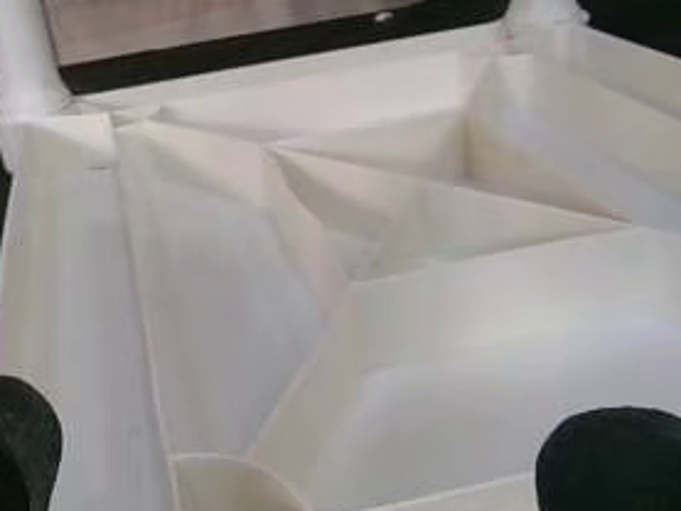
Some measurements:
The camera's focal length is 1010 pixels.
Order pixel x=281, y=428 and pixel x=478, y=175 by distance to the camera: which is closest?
pixel x=281, y=428
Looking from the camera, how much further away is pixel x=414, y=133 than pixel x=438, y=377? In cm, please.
21.3
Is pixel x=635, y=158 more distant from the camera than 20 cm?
yes
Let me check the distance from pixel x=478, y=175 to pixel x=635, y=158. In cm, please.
6.8
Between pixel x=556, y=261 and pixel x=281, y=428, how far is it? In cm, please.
10.5
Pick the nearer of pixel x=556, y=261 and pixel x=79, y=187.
pixel x=556, y=261
